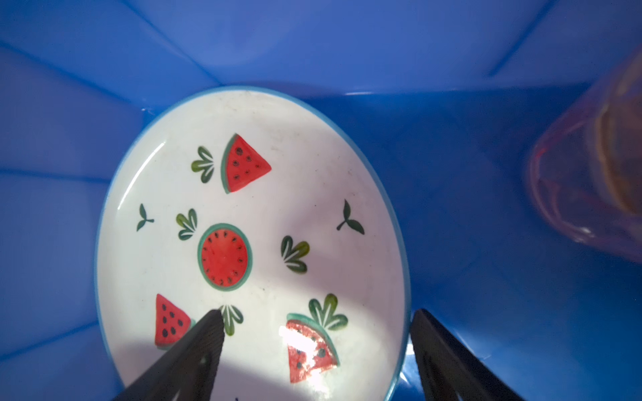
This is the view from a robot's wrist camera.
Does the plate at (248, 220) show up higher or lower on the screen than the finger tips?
higher
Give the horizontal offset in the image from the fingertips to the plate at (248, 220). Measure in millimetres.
41 mm left
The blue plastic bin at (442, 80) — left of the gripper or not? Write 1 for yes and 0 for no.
0
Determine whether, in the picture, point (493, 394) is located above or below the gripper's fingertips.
below
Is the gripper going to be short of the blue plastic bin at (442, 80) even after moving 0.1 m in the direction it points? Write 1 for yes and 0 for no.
0
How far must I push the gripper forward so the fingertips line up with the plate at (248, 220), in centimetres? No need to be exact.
approximately 6 cm
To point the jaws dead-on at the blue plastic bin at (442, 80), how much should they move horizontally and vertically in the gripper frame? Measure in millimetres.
66 mm right / 85 mm up
